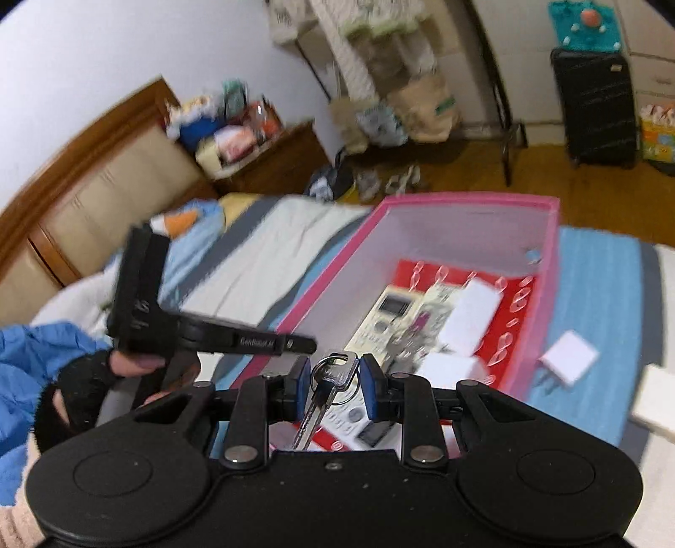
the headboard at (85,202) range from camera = 856mm
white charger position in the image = (567,358)
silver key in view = yes
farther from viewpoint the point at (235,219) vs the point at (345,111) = the point at (345,111)
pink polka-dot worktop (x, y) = can't see any pink polka-dot worktop
